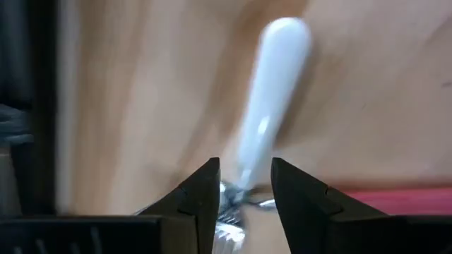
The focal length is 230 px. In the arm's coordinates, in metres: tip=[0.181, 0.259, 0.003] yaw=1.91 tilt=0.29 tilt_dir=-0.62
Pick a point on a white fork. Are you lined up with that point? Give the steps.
White fork: pixel (272, 106)
Going straight down, the gripper lands at: (250, 160)
Gap right in the image ≈ 0.009 m
Gap up in the image ≈ 0.031 m
Image right, in the arm's axes = (cos(yaw), sin(yaw)) = (cos(1.91), sin(1.91)) = (-0.333, 0.943)
Image up, in the arm's axes = (-sin(yaw), cos(yaw)) = (-0.943, -0.333)
Move = gap right · image right + gap up · image up = 0.009 · (-0.333, 0.943) + 0.031 · (-0.943, -0.333) = (-0.032, -0.002) m
Target = tip + move = (0.181, 0.259) + (-0.032, -0.002) = (0.149, 0.257) m
Distance to move = √((-0.032)² + (-0.002)²) = 0.032 m
Lined up (within 0.02 m)? 0.032 ≥ 0.02, so no
